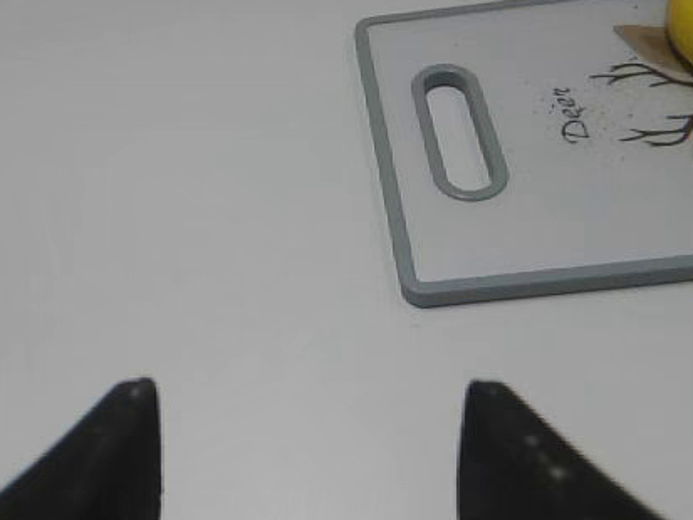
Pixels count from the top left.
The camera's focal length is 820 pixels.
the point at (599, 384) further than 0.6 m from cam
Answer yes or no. no
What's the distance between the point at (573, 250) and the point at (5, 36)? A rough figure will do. 0.40 m
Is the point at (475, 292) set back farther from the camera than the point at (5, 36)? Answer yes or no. no
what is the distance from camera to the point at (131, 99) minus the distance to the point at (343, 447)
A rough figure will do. 0.14 m
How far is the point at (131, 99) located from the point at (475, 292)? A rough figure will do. 0.25 m
